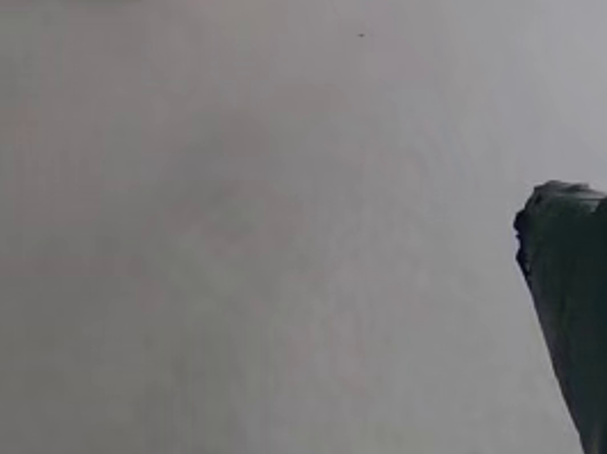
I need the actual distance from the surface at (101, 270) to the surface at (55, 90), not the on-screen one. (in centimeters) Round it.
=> 5 centimeters.
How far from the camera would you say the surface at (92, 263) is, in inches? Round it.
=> 7 inches.
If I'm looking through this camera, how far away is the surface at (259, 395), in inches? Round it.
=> 7 inches.
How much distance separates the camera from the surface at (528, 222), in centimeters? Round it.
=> 11 centimeters.
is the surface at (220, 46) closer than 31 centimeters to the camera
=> Yes.
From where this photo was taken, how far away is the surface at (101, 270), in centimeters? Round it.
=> 18 centimeters.
